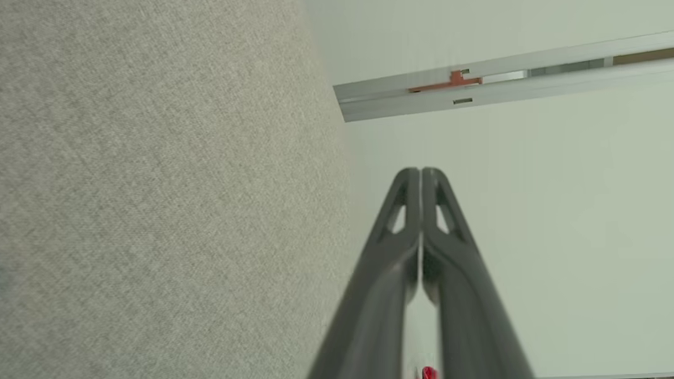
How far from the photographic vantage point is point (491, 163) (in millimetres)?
772

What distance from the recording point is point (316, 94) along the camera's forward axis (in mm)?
381

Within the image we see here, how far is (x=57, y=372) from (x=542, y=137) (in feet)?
2.460

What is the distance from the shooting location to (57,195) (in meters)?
0.162

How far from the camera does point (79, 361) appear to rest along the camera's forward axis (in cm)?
16.7

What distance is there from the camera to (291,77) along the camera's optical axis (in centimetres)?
33.3

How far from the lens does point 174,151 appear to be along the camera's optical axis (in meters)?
0.212

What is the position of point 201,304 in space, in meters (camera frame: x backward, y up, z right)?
(-0.221, -0.057, -0.066)

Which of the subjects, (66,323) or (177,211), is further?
(177,211)

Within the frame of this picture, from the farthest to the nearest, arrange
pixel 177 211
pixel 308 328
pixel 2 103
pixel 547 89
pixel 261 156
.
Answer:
pixel 547 89 → pixel 308 328 → pixel 261 156 → pixel 177 211 → pixel 2 103

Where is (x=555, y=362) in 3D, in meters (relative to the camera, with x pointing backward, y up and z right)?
(-1.106, -0.497, 0.619)

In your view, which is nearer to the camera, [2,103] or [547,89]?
[2,103]

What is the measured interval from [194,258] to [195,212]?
2.2cm

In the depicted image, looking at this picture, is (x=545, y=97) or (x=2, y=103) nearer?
(x=2, y=103)

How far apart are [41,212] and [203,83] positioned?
105mm

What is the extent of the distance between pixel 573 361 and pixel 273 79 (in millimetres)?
1195

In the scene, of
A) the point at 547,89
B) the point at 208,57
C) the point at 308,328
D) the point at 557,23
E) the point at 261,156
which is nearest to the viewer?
the point at 208,57

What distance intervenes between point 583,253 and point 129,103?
3.080ft

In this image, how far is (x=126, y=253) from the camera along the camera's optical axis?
0.186 m

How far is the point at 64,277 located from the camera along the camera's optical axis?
0.535ft

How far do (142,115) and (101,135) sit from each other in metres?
0.023

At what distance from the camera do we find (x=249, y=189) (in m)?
0.265

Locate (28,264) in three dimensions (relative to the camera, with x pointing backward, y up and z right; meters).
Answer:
(-0.153, -0.025, -0.102)
